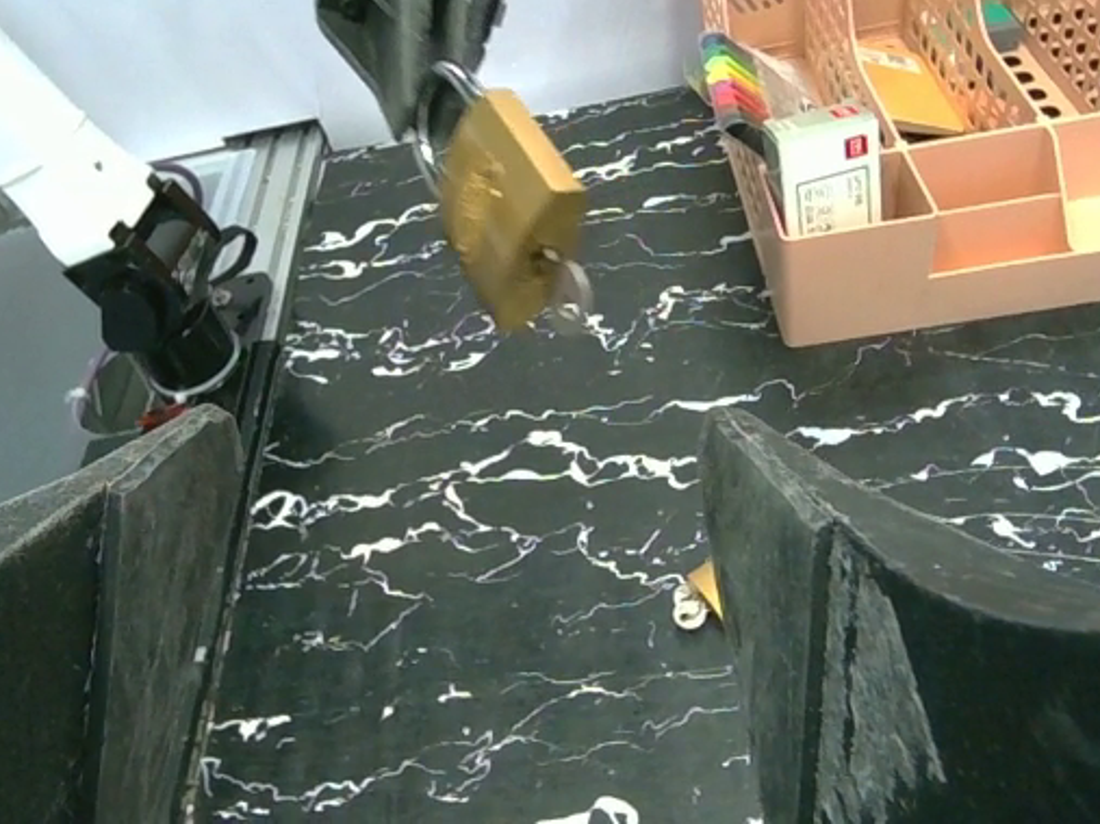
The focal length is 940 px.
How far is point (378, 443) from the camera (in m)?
0.593
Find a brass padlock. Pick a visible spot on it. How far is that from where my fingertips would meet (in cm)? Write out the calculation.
Where the fingertips would meet: at (463, 424), depth ≈ 14.9 cm
Brass padlock: at (515, 196), depth ≈ 21.8 cm
Ahead = object depth - fingertip depth = 21.8 - 14.9 = 6.9 cm
Right of the fingertips ≈ 0.8 cm
Down from the fingertips ≈ -4.5 cm
Total distance = √(ahead² + right² + down²) = √(6.9² + 0.8² + (-4.5)²) = 8.3 cm
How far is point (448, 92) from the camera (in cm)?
25.5
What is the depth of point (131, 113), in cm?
88.0
